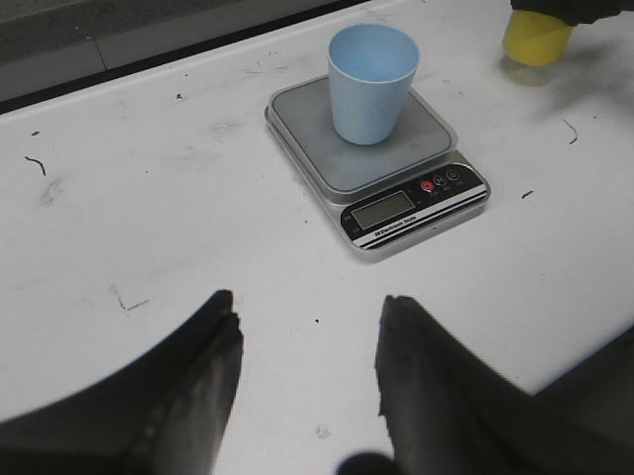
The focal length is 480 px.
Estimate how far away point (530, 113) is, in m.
0.53
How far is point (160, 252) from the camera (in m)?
0.42
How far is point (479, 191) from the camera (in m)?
0.44
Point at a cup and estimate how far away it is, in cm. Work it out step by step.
Location: (372, 58)
Opposite edges: (373, 24), (373, 143)
Span in pixels = 143 - 24 = 119 px
Actual span: about 10.1 cm
Distance = focal length * actual span / span in pixels = 480 * 10.1 / 119 = 40.7 cm
